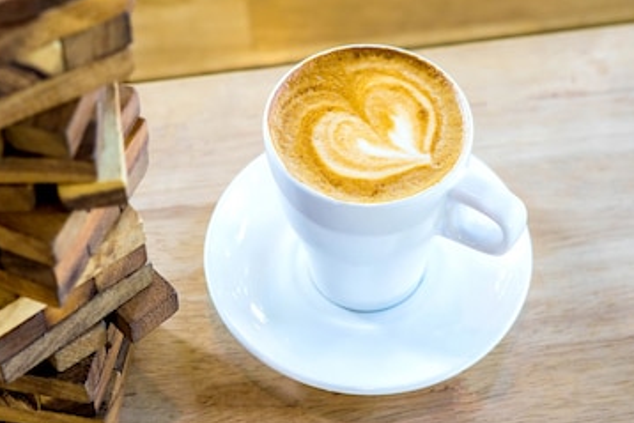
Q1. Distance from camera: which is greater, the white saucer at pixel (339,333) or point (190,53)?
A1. point (190,53)

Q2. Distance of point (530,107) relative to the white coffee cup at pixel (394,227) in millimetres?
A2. 159 mm

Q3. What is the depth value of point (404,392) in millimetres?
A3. 765 mm

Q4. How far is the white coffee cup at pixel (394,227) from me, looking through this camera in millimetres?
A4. 735 mm

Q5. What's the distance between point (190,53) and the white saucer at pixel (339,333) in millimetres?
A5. 252 mm

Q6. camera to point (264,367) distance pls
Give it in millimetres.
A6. 783 mm

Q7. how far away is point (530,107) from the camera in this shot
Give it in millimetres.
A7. 866 mm

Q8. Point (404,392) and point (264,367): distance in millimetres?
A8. 60 mm

